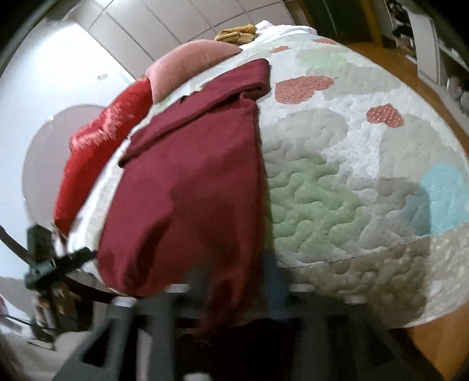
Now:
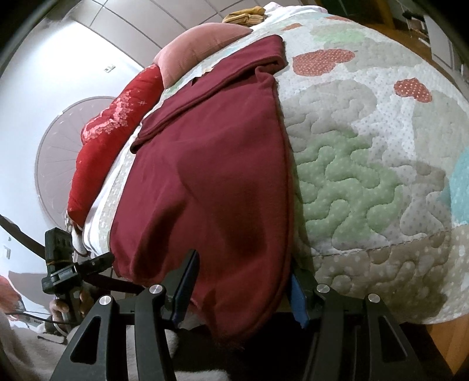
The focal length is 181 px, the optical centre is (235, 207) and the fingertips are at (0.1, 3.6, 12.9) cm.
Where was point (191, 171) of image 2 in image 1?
[176, 190]
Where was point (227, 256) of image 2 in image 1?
[208, 269]
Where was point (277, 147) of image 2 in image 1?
[253, 173]
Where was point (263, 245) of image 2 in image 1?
[237, 259]
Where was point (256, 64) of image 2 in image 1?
[241, 89]
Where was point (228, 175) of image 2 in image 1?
[211, 199]
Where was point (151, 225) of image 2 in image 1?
[138, 240]
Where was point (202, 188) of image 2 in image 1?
[186, 208]
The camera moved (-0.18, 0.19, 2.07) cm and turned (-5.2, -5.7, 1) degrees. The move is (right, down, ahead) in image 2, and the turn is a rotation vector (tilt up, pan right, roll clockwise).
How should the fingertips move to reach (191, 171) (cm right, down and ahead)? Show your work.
Match in image 1: (176, 190)
Lens distortion: small
Corrected for the turn = (176, 190) rotated by (5.2, 5.7, -1) degrees = (194, 175)
Parallax in y = 175 − 171 = 4 px, too small to triangulate
Depth by eye ≈ 16.3 cm
Right of the camera ≈ -4.1 cm
Down from the camera ≈ -3.4 cm
Offset = (right, down, depth) − fingertips = (-4.1, -3.4, 16.3) − (0.1, 3.6, 12.9) = (-4.2, -7.0, 3.4) cm
Between the fingers? no
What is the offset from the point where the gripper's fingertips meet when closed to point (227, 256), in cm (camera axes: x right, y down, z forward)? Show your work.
Match in image 1: (208, 269)
Lens distortion: small
Corrected for the turn = (208, 269) rotated by (5.2, 5.7, -1) degrees = (228, 251)
Parallax in y = 251 − 256 = -5 px, too small to triangulate
Depth by eye ≈ 13.0 cm
Right of the camera = (x − centre x) × depth ÷ focal length = (227 − 235) × 13.0 ÷ 181 = -0.6 cm
Down from the camera = (y − centre y) × depth ÷ focal length = (256 − 207) × 13.0 ÷ 181 = 3.5 cm
Offset = (right, down, depth) − fingertips = (-0.6, 3.5, 13.0) − (0.1, 3.6, 12.9) = (-0.7, -0.1, 0.1) cm
Between the fingers? yes
